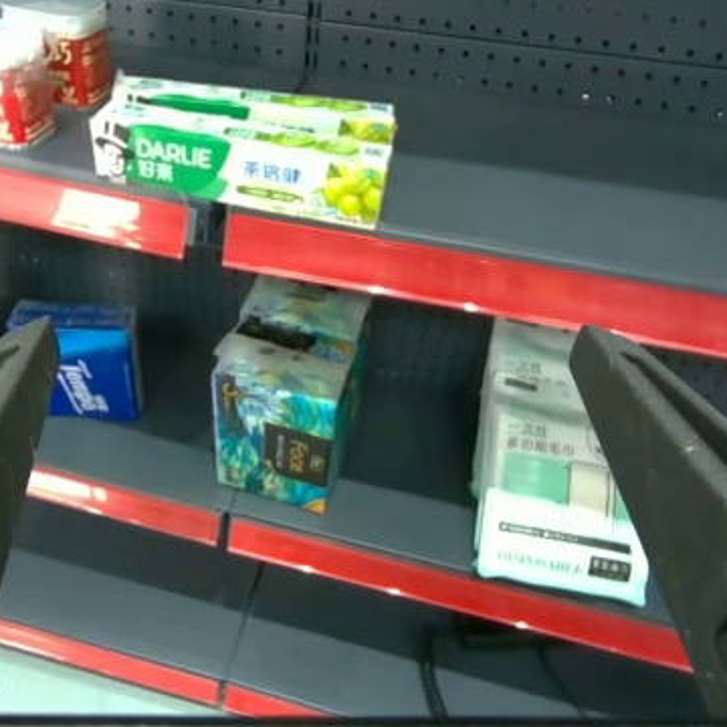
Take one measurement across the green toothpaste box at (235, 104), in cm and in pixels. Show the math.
Actual size ≈ 22.0 cm
Opposite edges: (116, 90), (394, 124)
Size in the image = sqrt((394 - 116)^2 + (124 - 90)^2) = 280 px
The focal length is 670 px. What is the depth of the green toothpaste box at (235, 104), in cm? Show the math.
Depth = focal length * actual size / size in the image = 670 * 22.0 / 280 = 52.6 cm
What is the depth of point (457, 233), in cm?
47.6
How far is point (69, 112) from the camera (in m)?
0.59
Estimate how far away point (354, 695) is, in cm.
98.1
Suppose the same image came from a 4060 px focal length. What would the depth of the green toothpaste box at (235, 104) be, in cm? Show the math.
Depth = focal length * actual size / size in the image = 4060 * 22.0 / 280 = 319.0 cm
